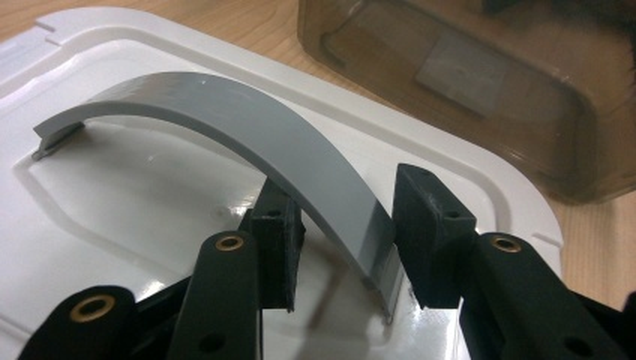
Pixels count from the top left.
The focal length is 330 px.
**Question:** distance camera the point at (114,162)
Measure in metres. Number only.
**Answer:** 0.112

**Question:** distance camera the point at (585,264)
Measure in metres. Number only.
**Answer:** 0.154

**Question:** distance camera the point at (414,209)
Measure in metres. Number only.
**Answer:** 0.086

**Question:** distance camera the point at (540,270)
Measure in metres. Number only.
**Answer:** 0.063

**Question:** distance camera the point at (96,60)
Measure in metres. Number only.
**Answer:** 0.148

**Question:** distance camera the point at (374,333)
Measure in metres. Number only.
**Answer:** 0.091

